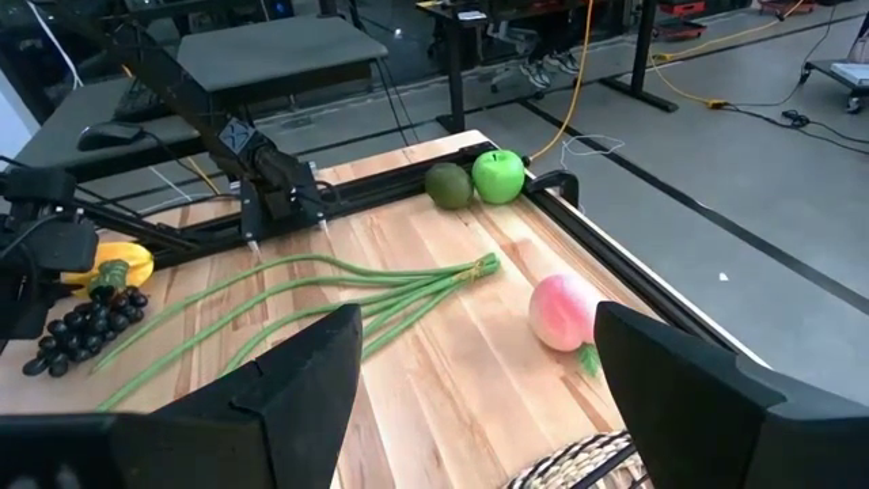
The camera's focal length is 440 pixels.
* **width across the speckled green fruit at (448, 181):** 7.5 cm
* **the green apple at (498, 169) width:** 7.8 cm
* **sensor-to-green apple at (498, 169) distance:** 65.0 cm
